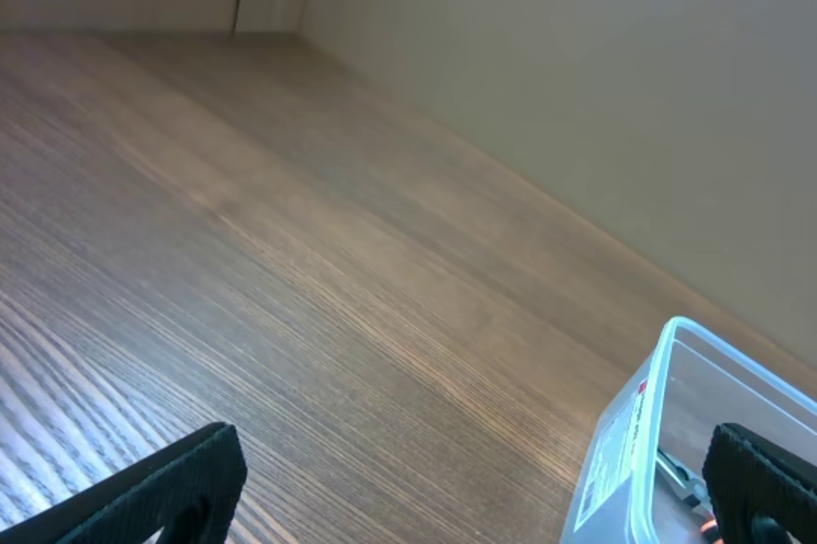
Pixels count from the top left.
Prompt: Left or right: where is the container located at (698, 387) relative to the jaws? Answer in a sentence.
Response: For alignment with the container located at (698, 387), the direction of travel is right.

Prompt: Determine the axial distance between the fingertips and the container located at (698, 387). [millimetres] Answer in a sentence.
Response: Along the gripper's pointing direction, the container located at (698, 387) lies ahead of the fingertips by 192 mm.

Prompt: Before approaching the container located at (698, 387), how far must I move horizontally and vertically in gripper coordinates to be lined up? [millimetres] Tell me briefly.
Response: Shift 147 mm right and 142 mm down.

